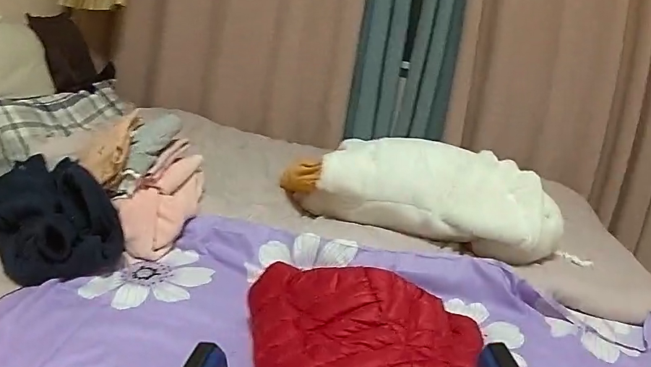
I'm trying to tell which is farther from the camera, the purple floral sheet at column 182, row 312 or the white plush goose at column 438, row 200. white plush goose
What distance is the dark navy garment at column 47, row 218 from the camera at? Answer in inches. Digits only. 24.4
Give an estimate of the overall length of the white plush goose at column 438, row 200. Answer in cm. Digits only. 56.0
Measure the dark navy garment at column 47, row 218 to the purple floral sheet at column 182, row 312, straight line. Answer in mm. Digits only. 297
